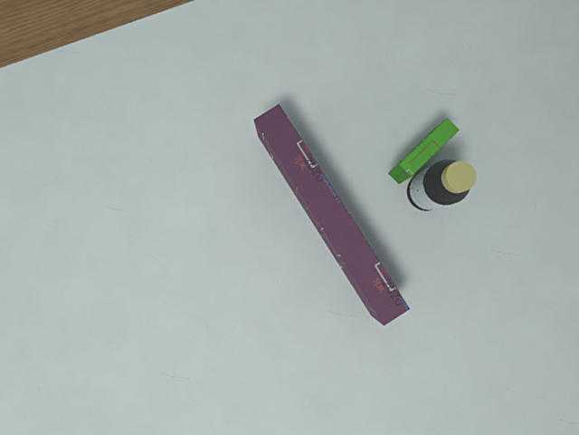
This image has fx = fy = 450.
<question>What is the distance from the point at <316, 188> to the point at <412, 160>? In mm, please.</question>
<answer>114</answer>
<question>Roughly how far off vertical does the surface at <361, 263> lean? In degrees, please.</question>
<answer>90</answer>
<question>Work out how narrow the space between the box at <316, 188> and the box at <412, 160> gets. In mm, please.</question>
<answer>79</answer>
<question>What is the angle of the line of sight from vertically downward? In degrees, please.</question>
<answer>4</answer>
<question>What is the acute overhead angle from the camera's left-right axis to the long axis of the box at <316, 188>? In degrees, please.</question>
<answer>58</answer>
